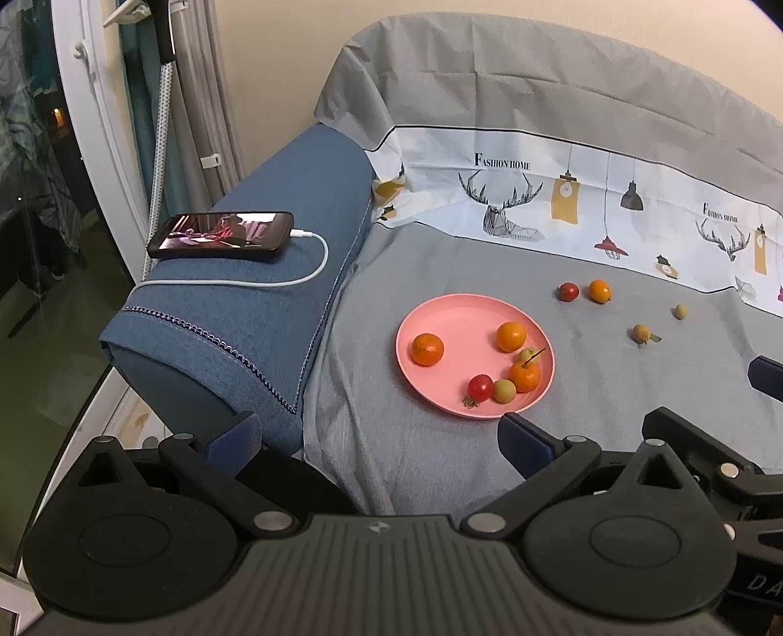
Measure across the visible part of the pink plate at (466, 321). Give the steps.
Physical span ≈ 19.9 cm
Edge pixels: (396, 337), (553, 376)
Span in pixels = sqrt((553 - 396)^2 + (376 - 337)^2) = 162 px
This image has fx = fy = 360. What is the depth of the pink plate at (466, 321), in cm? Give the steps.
Depth = focal length * physical span / span in pixels = 360 * 19.9 / 162 = 44.2 cm
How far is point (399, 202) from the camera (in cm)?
73.2
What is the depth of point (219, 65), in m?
0.766
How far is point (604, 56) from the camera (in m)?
0.510
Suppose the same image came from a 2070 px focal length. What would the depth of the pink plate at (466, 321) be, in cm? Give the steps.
Depth = focal length * physical span / span in pixels = 2070 * 19.9 / 162 = 254.3 cm
